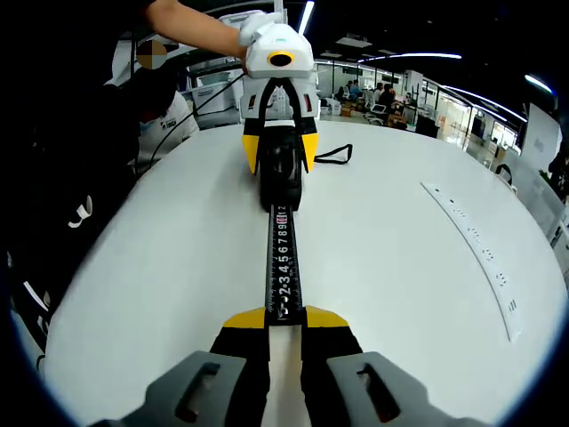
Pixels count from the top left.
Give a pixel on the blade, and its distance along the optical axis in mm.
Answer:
284,262, 145 millimetres
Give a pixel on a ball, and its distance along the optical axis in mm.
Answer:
I can't answer that: there isn't a ball in the photo.
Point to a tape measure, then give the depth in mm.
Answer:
280,173, 183 millimetres
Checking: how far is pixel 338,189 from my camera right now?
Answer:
246 millimetres
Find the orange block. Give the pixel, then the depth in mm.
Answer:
I can't tell, because I don't see any orange block.
